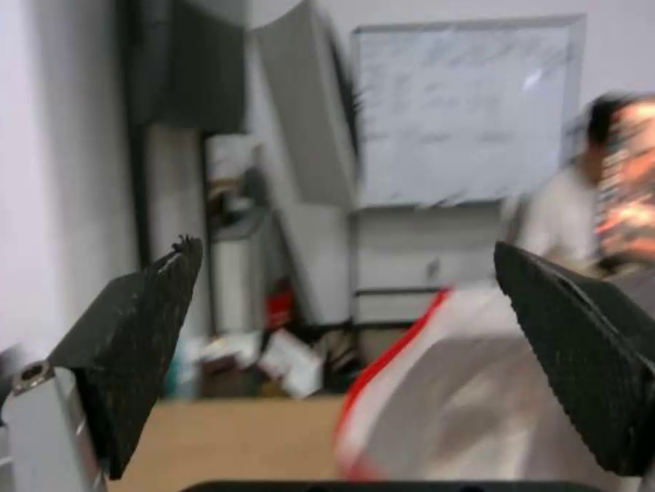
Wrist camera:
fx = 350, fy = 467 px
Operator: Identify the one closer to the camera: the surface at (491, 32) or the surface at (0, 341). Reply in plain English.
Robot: The surface at (0, 341), by the look of it.
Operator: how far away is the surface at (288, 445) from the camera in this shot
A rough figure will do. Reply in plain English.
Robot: I'd estimate 59 cm.
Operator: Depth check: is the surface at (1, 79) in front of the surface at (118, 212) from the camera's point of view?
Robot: yes
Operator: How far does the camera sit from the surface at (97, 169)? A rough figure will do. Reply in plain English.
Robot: Somewhere near 76 cm.
